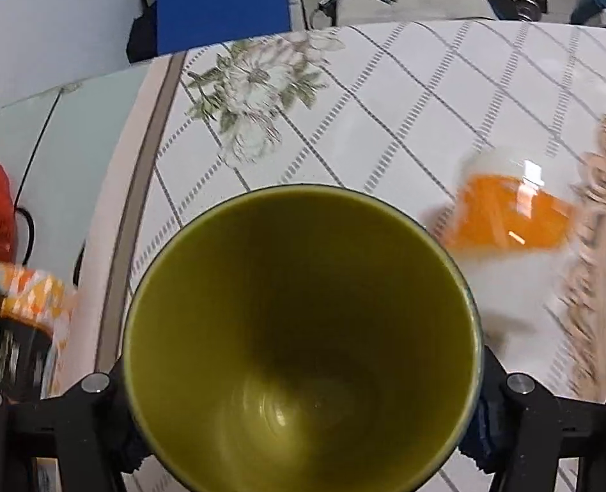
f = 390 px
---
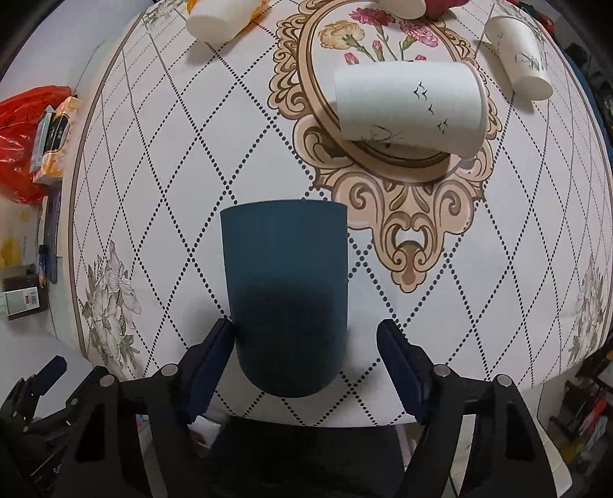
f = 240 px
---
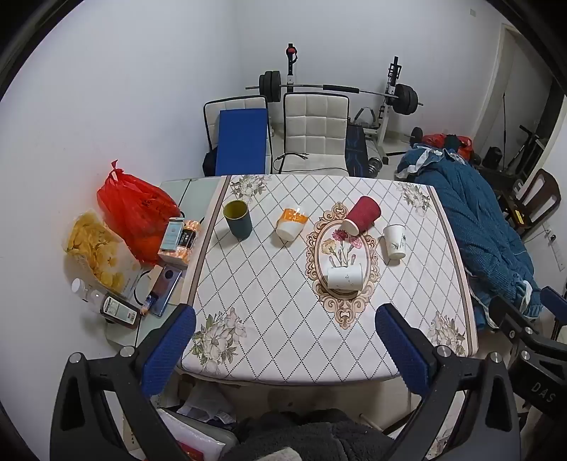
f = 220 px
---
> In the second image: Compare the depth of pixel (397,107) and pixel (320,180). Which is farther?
pixel (320,180)
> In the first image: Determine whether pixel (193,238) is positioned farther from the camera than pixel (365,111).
no
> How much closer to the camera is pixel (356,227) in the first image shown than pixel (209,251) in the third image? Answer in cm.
53.2 cm
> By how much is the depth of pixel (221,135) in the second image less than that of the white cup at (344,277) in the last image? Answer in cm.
33.7 cm
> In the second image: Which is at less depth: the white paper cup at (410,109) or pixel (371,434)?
the white paper cup at (410,109)
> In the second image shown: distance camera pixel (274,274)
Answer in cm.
9.8 cm
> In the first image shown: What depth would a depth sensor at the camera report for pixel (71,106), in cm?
37.4 cm
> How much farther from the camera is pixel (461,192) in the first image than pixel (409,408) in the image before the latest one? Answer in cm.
12.7 cm
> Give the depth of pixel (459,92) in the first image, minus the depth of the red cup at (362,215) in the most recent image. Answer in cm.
-30.7 cm
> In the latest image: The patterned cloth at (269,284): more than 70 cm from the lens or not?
no
